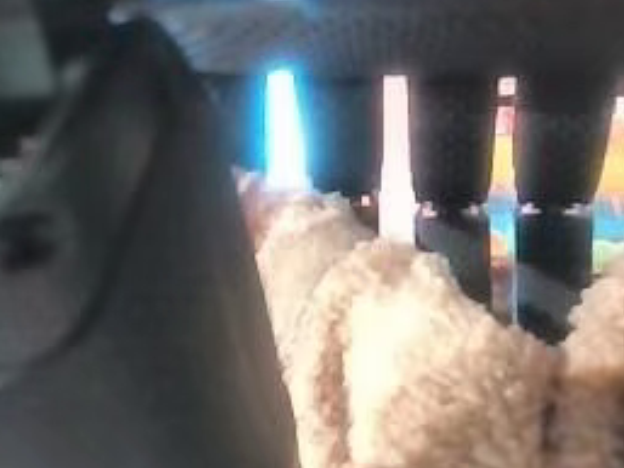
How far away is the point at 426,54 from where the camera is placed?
7.9cm

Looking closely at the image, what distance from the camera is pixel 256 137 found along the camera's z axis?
0.384 feet

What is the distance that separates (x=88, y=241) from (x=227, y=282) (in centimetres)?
1.3

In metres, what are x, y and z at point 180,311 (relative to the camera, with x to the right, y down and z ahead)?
(-0.009, 0.005, 0.051)

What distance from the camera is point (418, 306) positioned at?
93 mm

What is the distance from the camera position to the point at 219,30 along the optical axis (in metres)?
0.071

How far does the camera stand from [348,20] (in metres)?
0.068

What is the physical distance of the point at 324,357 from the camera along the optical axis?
0.103 metres

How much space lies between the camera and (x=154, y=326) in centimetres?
4.9

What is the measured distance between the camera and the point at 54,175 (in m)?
0.043

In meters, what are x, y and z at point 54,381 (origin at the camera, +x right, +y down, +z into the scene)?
(-0.016, 0.009, 0.047)

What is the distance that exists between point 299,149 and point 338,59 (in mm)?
55

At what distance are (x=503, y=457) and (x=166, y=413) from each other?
0.043 m

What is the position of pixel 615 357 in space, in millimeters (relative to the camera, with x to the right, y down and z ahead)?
(35, 15, 82)

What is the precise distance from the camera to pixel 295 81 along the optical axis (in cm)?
11.3

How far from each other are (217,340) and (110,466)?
11mm

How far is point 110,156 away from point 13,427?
0.060ft
